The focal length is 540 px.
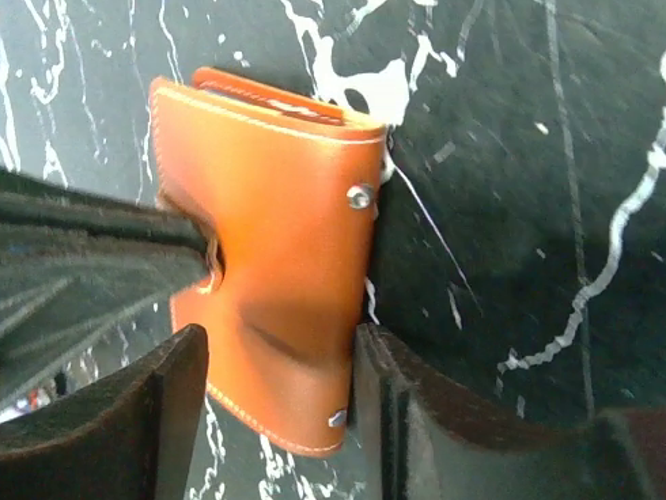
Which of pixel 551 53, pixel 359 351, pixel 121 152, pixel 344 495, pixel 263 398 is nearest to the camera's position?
pixel 551 53

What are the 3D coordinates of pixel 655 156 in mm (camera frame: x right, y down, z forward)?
(55, -16, 94)

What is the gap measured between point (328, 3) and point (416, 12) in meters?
0.024

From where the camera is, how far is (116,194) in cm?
22.7

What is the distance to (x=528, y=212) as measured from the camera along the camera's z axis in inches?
4.39

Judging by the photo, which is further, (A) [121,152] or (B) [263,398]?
(A) [121,152]

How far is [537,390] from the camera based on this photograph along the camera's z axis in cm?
12.4

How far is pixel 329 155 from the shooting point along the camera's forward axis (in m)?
0.123

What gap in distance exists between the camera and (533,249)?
11.4 cm

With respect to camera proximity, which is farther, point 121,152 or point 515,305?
point 121,152

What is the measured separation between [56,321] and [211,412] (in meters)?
0.113

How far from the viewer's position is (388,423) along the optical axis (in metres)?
0.101

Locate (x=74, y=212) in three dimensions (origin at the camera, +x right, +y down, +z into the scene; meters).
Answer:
(-0.067, -0.010, 0.134)

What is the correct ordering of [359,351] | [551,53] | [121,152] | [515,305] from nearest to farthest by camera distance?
[551,53], [515,305], [359,351], [121,152]

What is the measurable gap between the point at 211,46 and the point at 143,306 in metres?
0.078

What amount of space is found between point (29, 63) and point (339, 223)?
0.637 feet

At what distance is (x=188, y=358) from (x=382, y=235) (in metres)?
0.057

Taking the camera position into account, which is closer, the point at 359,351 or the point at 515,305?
the point at 515,305

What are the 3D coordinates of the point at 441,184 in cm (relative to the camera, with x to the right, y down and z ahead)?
(2.4, -1.5, 12.3)

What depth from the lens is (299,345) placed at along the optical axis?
0.147m

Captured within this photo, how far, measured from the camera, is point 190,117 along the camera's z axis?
148 millimetres

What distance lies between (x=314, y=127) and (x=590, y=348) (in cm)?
7.7

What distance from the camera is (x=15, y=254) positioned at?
0.117 m
